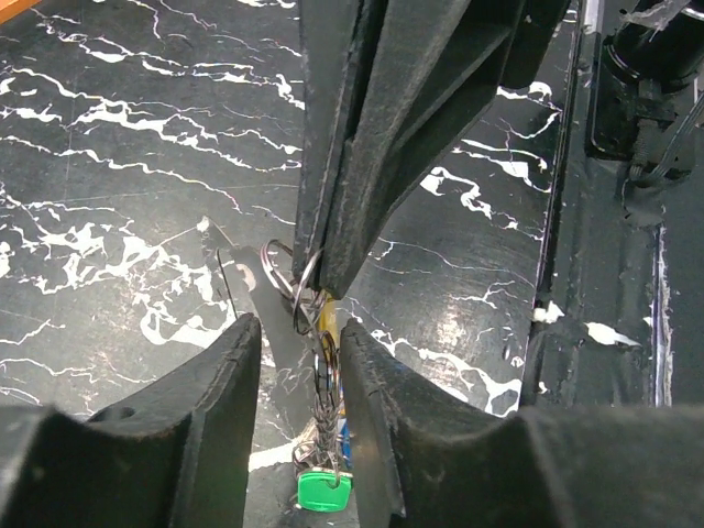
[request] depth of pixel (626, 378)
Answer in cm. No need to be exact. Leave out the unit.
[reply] 28
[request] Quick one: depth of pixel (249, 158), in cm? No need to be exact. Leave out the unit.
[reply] 32
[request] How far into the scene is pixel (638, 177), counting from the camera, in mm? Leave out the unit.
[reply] 332
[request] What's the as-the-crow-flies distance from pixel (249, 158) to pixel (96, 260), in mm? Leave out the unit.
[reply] 119
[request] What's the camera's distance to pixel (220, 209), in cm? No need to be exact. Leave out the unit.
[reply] 30
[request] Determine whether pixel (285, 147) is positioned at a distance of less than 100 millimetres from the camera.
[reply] No
